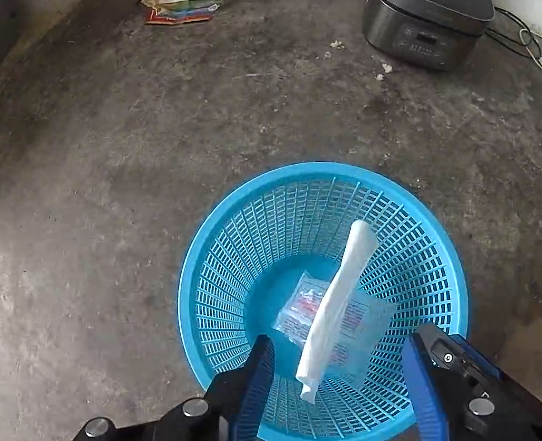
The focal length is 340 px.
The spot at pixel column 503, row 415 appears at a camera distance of 5.7 cm.
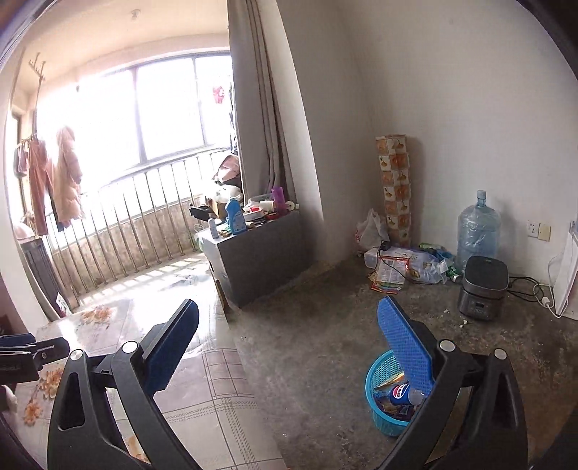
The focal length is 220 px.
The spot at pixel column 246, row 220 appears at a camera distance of 126.6 cm.
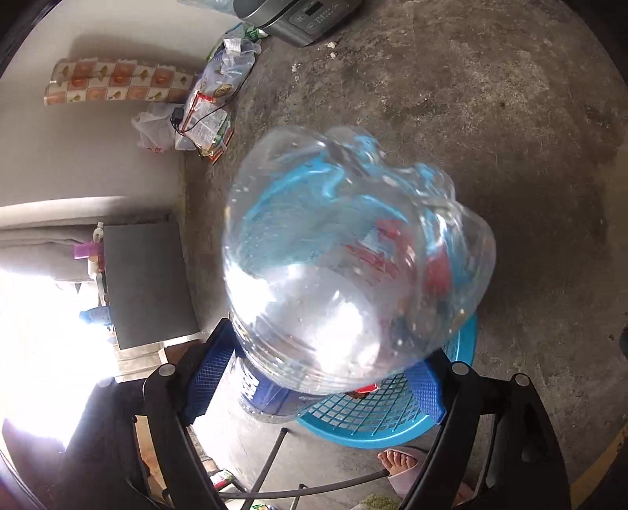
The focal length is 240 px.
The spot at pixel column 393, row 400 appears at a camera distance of 19.7 cm.
